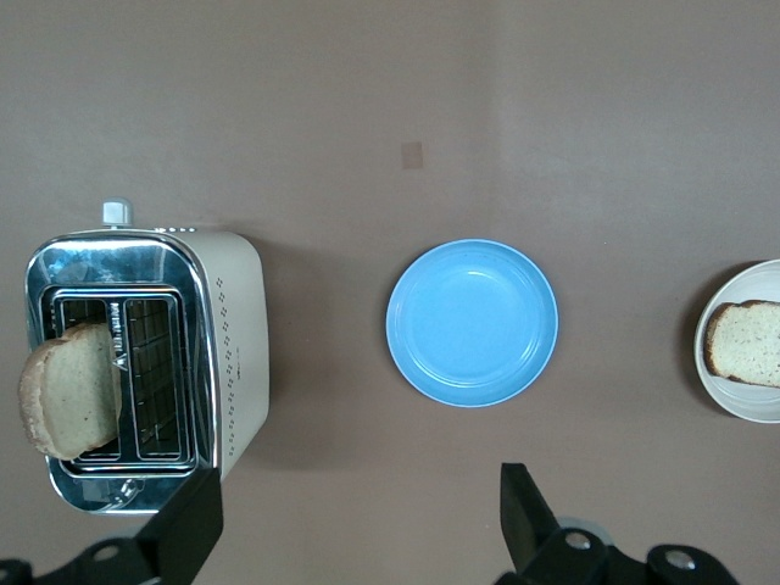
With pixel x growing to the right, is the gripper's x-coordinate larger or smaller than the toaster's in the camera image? larger
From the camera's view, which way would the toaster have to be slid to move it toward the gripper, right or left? right
